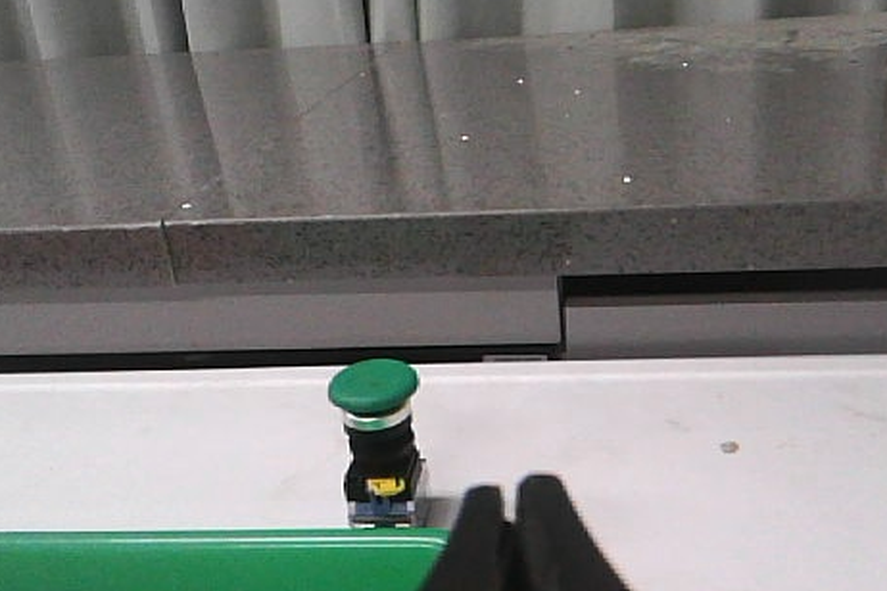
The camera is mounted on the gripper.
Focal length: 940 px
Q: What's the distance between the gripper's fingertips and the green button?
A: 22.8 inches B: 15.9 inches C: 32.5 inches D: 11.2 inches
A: D
